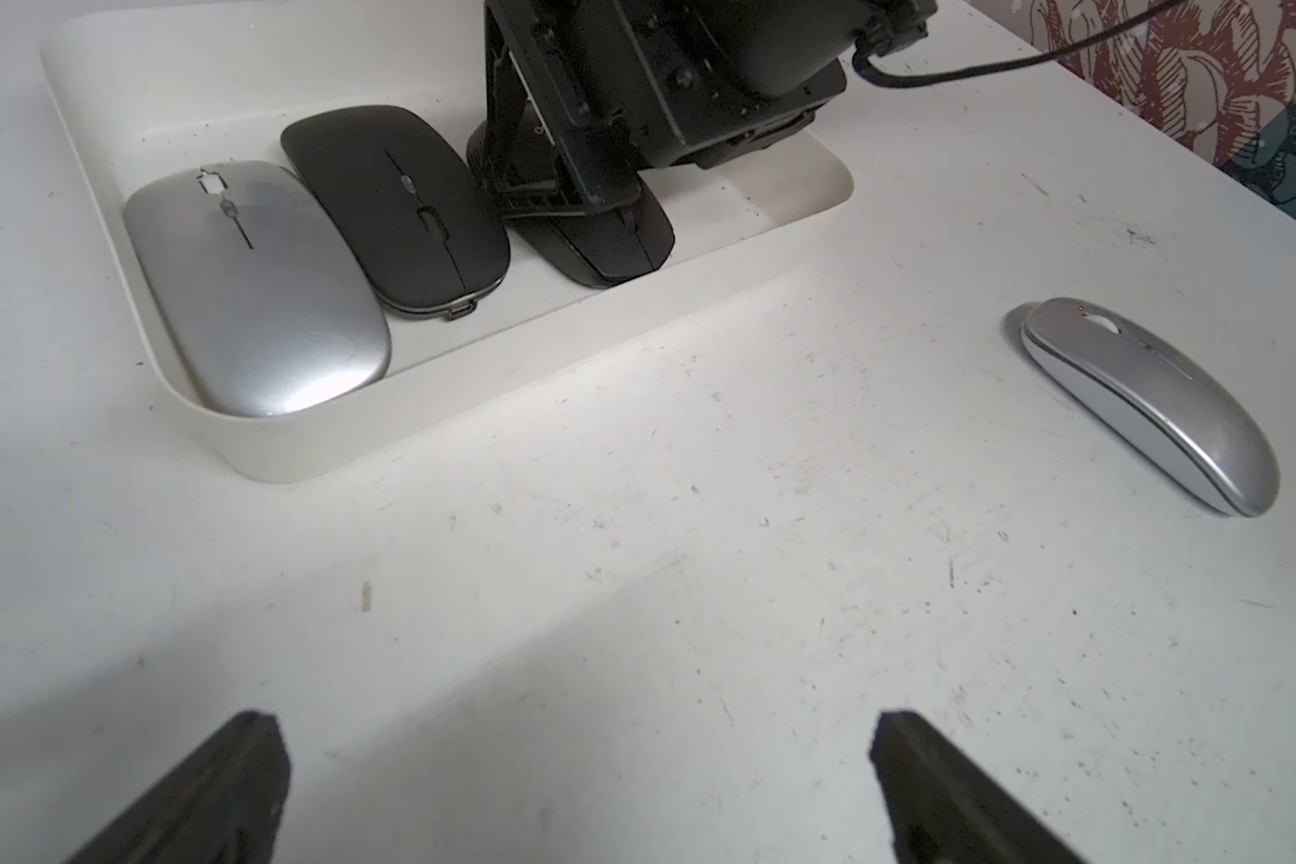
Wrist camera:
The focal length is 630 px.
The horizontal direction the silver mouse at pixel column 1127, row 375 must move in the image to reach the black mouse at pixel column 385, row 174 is left.
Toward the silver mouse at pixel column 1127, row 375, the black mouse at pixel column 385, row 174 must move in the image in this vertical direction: down.
